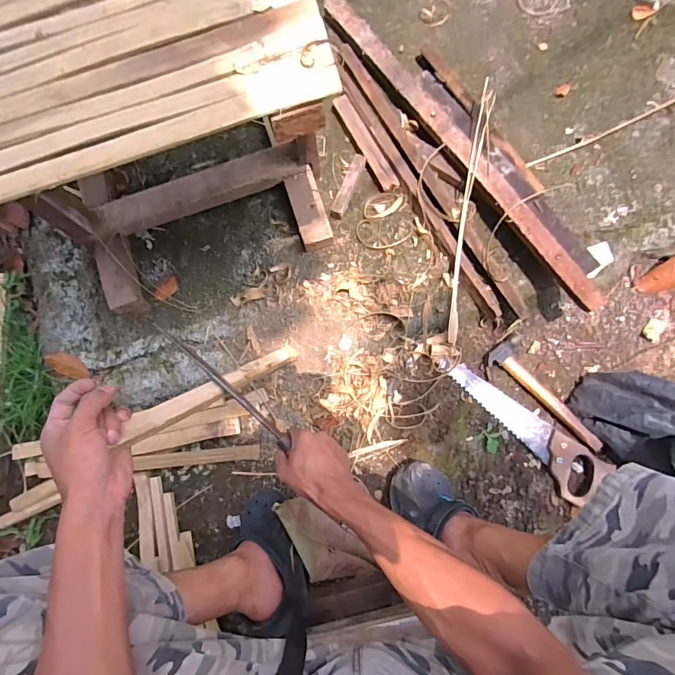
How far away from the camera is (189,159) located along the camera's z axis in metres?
0.867

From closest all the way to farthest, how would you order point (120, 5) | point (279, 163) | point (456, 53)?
point (120, 5)
point (279, 163)
point (456, 53)

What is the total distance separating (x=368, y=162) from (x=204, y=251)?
14.31 inches

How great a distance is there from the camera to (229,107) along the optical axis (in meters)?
0.460

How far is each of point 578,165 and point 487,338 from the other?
35.4 centimetres

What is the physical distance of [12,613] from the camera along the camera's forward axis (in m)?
0.307

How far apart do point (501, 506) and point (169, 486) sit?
2.107 ft

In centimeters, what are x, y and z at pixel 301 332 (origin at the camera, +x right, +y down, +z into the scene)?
(-7.3, -0.6, 79.0)

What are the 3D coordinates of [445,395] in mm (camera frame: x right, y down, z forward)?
(202, 115, 790)

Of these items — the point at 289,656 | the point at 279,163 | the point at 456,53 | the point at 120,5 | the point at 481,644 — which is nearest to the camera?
the point at 481,644

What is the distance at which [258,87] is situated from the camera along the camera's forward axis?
18.34 inches

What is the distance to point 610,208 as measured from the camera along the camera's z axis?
2.640 ft

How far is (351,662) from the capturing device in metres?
0.400

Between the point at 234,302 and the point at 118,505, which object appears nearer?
the point at 118,505

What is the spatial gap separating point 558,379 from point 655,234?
0.991 ft

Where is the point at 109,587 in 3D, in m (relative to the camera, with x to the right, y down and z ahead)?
(-0.196, 0.216, 0.319)

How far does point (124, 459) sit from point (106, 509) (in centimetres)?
5.5

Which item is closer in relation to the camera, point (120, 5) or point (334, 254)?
point (120, 5)

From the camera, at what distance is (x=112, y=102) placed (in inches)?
18.59

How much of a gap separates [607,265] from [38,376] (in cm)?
109.2

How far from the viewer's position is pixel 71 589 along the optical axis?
0.303 m

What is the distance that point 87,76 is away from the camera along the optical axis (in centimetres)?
47.5

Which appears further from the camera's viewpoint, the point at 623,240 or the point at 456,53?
the point at 456,53
